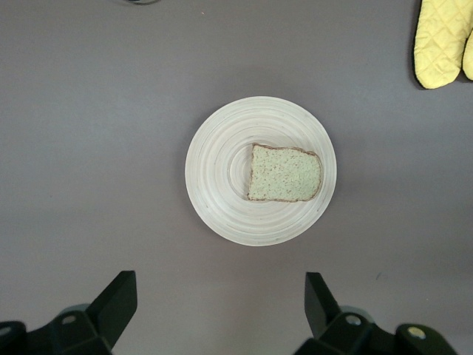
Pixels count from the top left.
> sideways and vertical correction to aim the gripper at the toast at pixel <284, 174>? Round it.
10 cm to the right and 4 cm up
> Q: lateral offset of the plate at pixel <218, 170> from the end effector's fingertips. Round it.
3 cm to the left
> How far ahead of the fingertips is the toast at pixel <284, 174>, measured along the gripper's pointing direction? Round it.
42 cm
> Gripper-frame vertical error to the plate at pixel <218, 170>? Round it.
5 cm up
